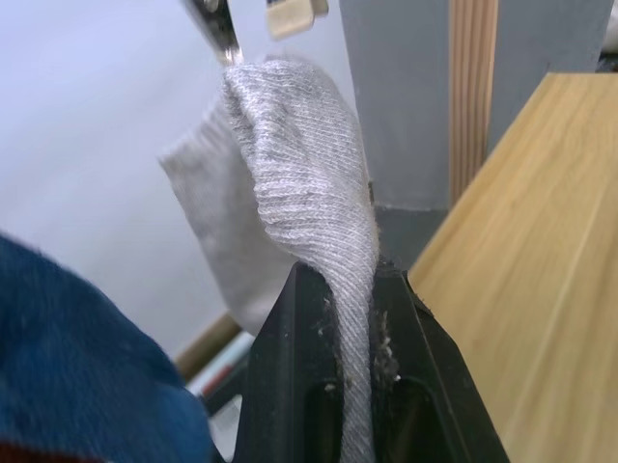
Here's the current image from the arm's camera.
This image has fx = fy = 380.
### How distant is the spot at pixel (601, 97) from the light grey sock at (300, 164)? (in mm) Just the number.
430

### What's the depth of the light grey sock at (300, 164) in this frame? (in mm) Just the number.
84

### Of the spot at pixel (306, 285) and the spot at pixel (601, 97), which one is farther from the camera?
spot at pixel (601, 97)

### hey which is further back, the spot at pixel (287, 163) or the spot at pixel (595, 435)
spot at pixel (595, 435)

### what depth is the spot at pixel (562, 403) at
(in mm) Just the number.
188

### What is the Euclidean distance between the spot at pixel (414, 319) and the spot at pixel (296, 336)? (in mm) Just the number.
20

### Estimate the true distance between the spot at pixel (287, 163) and the spot at pixel (562, 403). (in mm) Just the number.
197

### Where along the depth axis is the spot at pixel (296, 336), counting from the camera? (in mm) Just the number.
62

